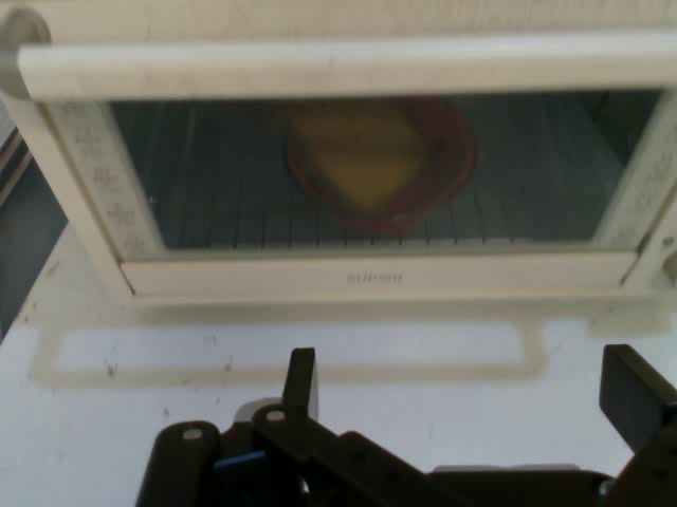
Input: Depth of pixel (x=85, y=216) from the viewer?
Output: Looks like 42.2 centimeters.
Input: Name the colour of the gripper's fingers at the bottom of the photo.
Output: The gripper's fingers are black.
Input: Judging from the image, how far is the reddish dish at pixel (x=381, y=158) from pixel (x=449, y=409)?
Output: That's roughly 19.6 centimeters.
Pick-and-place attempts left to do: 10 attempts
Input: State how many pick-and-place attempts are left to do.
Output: There are 10 attempts left to do.
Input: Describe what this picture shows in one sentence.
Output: A black gripper is in front of a cream-coloured toaster oven on a white surface, and through the oven's closed glass door a reddish dish with something yellowish on it can be seen on a wire rack.
